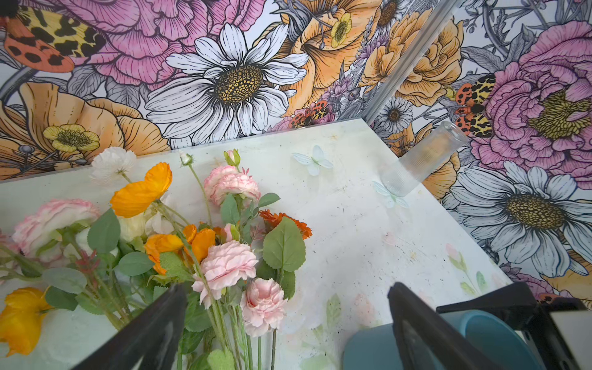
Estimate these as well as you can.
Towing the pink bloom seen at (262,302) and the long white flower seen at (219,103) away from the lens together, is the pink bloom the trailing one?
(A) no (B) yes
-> B
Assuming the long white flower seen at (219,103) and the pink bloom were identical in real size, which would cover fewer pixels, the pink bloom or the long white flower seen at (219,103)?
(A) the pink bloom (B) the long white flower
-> B
